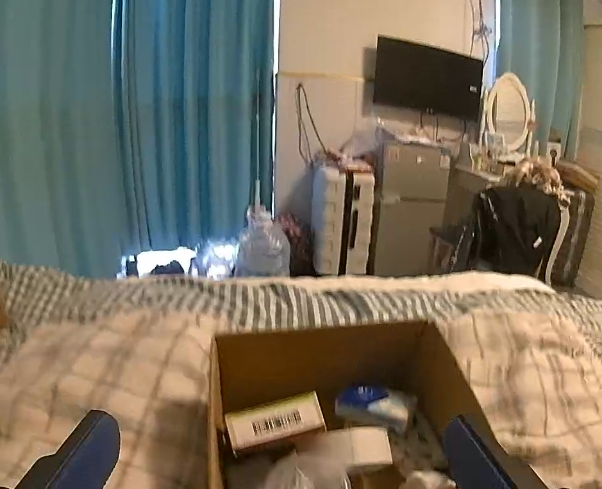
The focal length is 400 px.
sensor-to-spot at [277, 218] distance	7 feet
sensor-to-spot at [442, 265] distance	6 feet
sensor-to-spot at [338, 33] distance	7 feet
